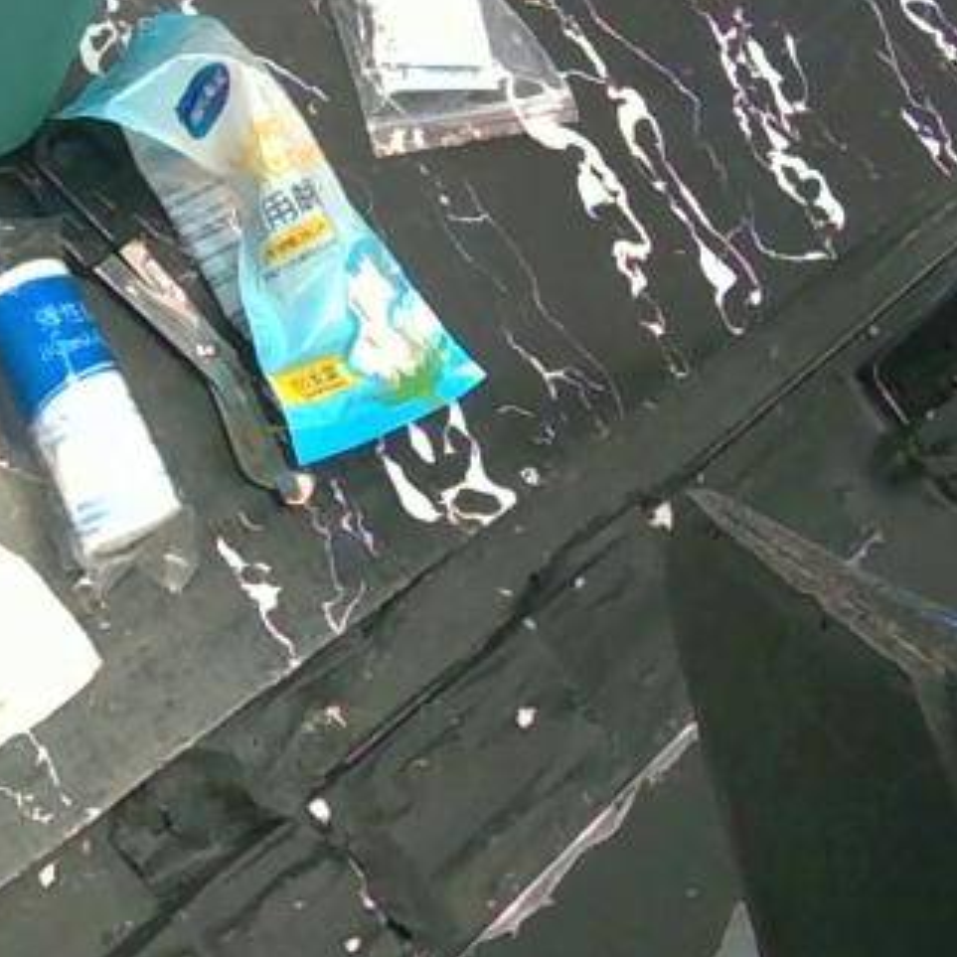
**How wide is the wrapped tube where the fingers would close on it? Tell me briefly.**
The wrapped tube: about 1.3 inches.

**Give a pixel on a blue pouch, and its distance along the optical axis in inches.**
(269, 231), 15.7 inches

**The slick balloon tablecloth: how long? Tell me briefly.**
I can't find the slick balloon tablecloth in this picture.

